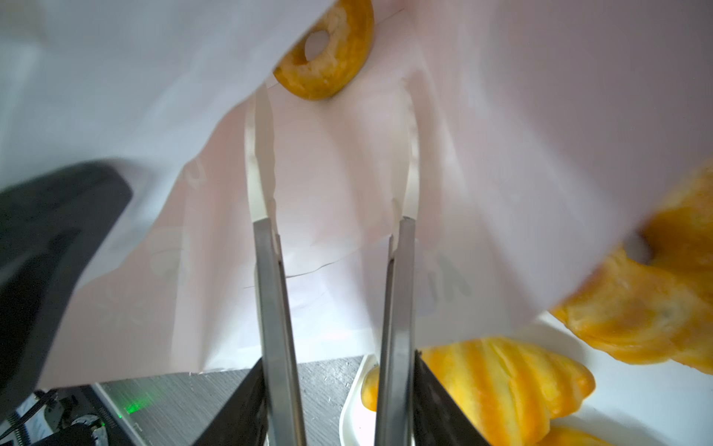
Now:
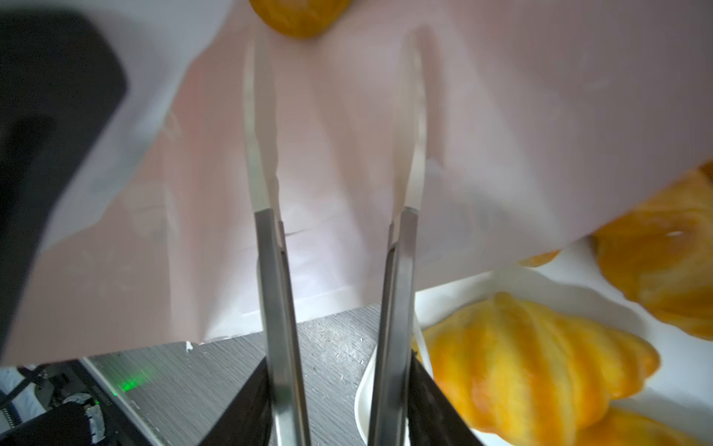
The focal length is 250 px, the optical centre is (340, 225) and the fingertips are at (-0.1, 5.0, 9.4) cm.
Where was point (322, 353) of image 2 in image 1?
[311, 376]
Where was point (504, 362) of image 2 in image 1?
[459, 382]
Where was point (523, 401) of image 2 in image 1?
[474, 416]
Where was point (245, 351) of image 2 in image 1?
[242, 375]
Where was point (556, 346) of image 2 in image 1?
[501, 367]
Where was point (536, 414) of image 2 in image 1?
[485, 428]
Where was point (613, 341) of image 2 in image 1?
[550, 363]
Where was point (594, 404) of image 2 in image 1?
[535, 420]
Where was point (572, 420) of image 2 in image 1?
[517, 435]
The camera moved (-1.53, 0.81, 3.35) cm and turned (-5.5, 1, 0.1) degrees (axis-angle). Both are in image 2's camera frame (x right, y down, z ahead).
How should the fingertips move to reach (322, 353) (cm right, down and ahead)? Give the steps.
In image 1: (311, 376)
Lens distortion: small, but non-square pixels can throw off triangulation
Estimated depth ≈ 21.4 cm
Right of the camera ≈ -1.5 cm
Down from the camera ≈ 10.2 cm
Offset = (right, down, depth) − fingertips = (-1.5, 10.2, 21.4) − (-0.1, 5.0, 9.4) = (-1.4, 5.2, 12.0) cm
Would closing now pinch that exact spot? no
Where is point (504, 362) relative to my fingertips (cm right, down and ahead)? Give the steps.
In image 1: (459, 382)
Lens distortion: small
Without the rotation = (459, 382) rotated by (5.5, -1, -0.1) degrees = (448, 349)
Shift in x = 448 − 504 = -56 px
Pixels from centre = 448 − 340 = 108 px
Depth = (focal length × move right − pixels from centre × move ahead) / shift = (250 × (-1.53) − 108 × 3.35) / (-56) = (-382.5 − 361.8) / (-56) = -744.3 / (-56) = 13.3 cm
Right of the camera ≈ 8.8 cm
Down from the camera ≈ 6.8 cm
Offset = (right, down, depth) − fingertips = (8.8, 6.8, 13.3) − (-0.1, 5.0, 9.4) = (8.9, 1.8, 3.9) cm
Would closing now pinch that exact spot? no
